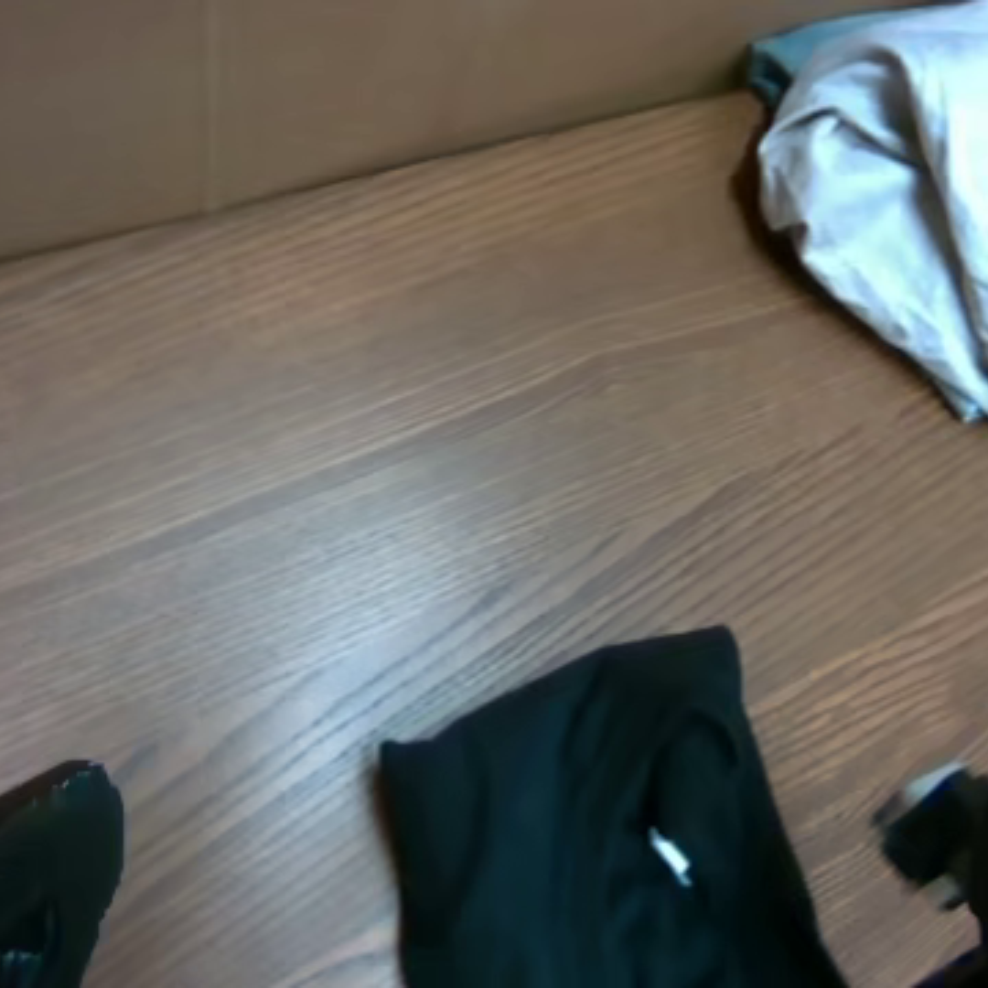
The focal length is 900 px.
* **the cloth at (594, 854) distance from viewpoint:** 0.44 m
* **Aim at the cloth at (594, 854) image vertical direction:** down
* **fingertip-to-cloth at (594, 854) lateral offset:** right: 0.02 m
